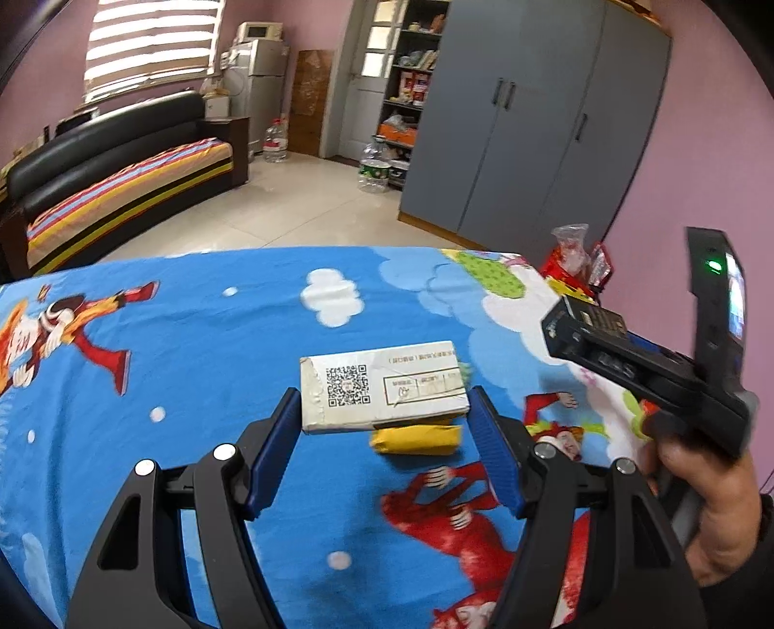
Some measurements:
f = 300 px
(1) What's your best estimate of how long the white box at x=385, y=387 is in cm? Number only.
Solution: 6.4
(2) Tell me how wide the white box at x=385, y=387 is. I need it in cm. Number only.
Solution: 3.2
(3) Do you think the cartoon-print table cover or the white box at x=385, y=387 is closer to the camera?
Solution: white box
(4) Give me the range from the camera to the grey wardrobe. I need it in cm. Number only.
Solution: 102.0
